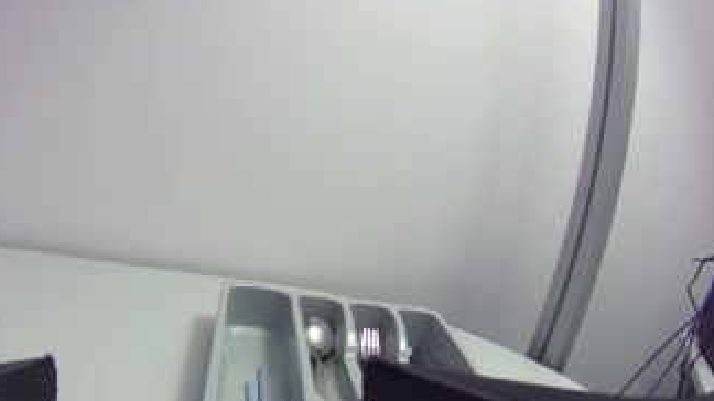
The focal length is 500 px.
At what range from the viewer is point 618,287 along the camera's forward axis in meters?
1.049

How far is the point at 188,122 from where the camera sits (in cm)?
73.1

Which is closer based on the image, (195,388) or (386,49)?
(195,388)

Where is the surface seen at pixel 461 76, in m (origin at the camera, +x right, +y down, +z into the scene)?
(0.191, -0.215, 0.851)

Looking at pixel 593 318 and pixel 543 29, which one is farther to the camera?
pixel 593 318

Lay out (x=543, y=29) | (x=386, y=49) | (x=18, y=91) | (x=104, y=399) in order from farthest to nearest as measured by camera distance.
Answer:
(x=543, y=29), (x=386, y=49), (x=18, y=91), (x=104, y=399)

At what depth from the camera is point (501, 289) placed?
965 millimetres

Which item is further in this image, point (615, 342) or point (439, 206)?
point (615, 342)

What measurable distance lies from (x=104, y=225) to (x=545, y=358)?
73.3 centimetres

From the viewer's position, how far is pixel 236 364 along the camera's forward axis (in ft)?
1.660

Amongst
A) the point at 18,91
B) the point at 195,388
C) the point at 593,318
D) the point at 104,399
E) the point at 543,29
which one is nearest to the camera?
the point at 104,399

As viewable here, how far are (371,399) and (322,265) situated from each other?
2.460 ft

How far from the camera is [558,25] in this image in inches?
35.18

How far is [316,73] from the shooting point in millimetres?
776

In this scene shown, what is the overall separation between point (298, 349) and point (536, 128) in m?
0.664

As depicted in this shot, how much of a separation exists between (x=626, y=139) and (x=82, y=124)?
0.821 m

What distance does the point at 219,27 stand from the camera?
0.718 m

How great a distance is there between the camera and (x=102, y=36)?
665mm

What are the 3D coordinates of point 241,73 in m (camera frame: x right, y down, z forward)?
(-0.171, -0.197, 0.742)

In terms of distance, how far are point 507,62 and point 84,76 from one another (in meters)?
0.722

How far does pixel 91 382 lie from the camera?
0.394 meters

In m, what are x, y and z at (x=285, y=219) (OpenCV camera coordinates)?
(-0.116, 0.030, 0.807)

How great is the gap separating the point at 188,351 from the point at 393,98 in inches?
20.44
